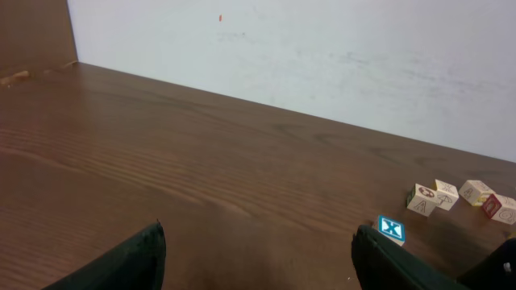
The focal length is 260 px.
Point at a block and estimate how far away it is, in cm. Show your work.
Location: (476, 192)
Edges: (468, 202), (483, 183)
Apparent size = √((483 − 468)² + (202 − 183)²) = 24 px
True size ≈ 3.9 cm
Depth = focal length × true size ÷ apparent size = 260 × 3.9 ÷ 24 = 42.2 cm
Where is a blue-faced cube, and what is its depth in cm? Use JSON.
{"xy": [391, 228], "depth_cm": 30.1}
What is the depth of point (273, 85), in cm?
59.3
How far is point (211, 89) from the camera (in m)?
0.623
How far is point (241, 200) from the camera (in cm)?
34.2
